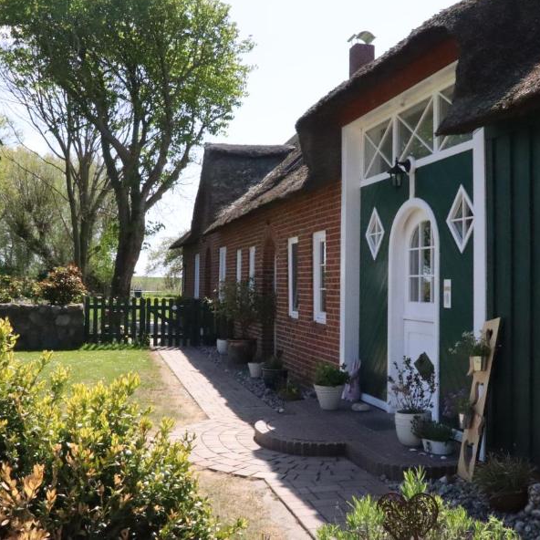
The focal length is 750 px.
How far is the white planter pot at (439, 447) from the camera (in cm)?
677.7
